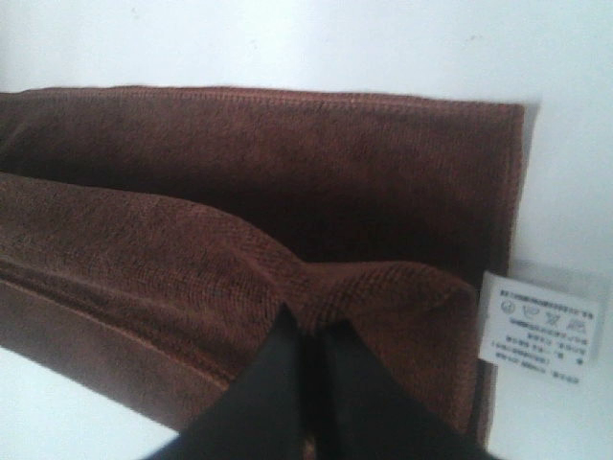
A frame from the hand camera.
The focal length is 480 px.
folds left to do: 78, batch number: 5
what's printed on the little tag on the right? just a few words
small dark text and care symbols

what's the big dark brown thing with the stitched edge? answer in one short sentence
it's a brown cloth that looks like a towel, partly folded over.

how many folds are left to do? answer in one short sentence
there are 78 folds left to do.

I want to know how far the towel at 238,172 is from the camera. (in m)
0.207

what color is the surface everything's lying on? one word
white

